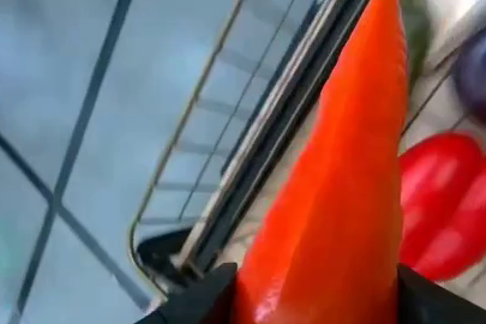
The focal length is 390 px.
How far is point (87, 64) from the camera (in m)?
1.614
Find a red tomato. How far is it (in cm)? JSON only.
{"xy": [461, 189], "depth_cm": 20.6}
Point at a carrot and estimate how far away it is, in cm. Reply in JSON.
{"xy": [315, 300], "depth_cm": 8.1}
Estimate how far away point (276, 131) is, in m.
0.312
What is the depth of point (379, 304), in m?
0.087
